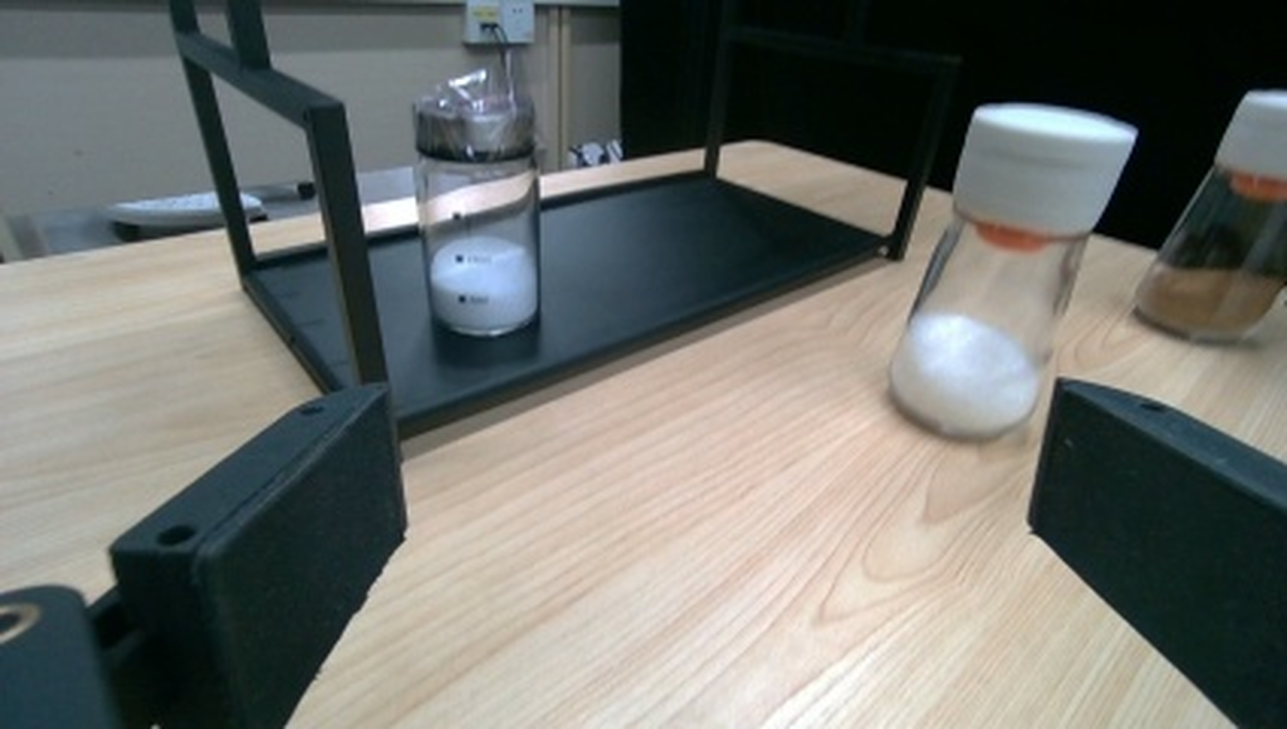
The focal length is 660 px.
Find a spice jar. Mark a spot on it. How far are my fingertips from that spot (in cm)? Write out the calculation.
Where the fingertips would meet: at (699, 409), depth: about 11.4 cm
Spice jar: at (1042, 156), depth: about 27.2 cm
Ahead = object depth - fingertip depth = 27.2 - 11.4 = 15.8 cm
Right of the fingertips: about 15.6 cm
Down from the fingertips: about -9.4 cm
Total distance = sqrt(ahead^2 + right^2 + down^2) = sqrt(15.8^2 + 15.6^2 + (-9.4)^2) = 24.1 cm
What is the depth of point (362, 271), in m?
0.260
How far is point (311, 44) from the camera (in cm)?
140.6
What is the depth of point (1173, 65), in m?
0.767
